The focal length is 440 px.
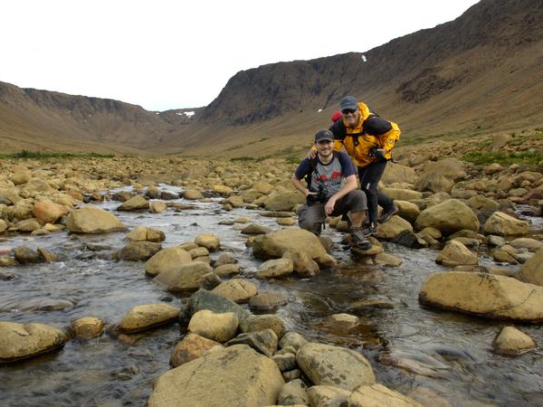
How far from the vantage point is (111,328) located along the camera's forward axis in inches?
197

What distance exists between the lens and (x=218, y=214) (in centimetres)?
1436

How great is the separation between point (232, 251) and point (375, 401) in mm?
6175

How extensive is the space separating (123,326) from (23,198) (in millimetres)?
11155

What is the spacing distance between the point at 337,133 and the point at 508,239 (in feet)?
13.9

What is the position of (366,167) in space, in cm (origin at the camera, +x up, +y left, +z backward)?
(72, -192, -882)

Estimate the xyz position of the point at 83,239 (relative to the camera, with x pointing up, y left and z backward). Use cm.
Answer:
(-83, 437, -1003)

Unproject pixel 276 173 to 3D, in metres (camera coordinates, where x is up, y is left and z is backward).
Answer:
(2.15, -0.34, -30.94)

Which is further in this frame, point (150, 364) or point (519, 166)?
point (519, 166)

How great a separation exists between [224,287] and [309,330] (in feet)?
5.05

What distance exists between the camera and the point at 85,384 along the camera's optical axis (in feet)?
12.6

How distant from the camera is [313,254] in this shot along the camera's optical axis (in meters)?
7.66

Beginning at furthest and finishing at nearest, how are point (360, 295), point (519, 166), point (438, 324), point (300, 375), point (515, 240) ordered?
point (519, 166) > point (515, 240) > point (360, 295) > point (438, 324) > point (300, 375)

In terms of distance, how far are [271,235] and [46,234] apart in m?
5.89

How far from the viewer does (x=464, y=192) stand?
14471mm

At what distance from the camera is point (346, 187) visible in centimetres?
807

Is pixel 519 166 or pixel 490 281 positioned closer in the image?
pixel 490 281

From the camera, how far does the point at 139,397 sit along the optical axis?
3.66 meters

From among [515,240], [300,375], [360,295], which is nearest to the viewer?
[300,375]

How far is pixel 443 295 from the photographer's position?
5.56 metres

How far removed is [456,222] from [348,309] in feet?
16.5

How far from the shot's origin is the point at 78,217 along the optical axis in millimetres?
10781
